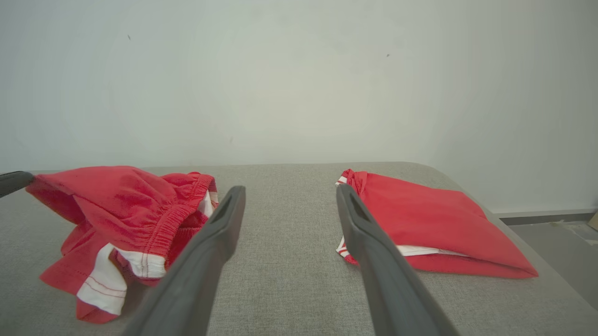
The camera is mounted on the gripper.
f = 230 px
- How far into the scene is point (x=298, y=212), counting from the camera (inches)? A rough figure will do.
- It's 13 inches away.
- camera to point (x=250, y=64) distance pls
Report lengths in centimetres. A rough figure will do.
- Somewhere near 51 centimetres.
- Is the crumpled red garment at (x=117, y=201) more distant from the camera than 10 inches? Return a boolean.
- False
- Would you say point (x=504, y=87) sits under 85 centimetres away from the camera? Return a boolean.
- True
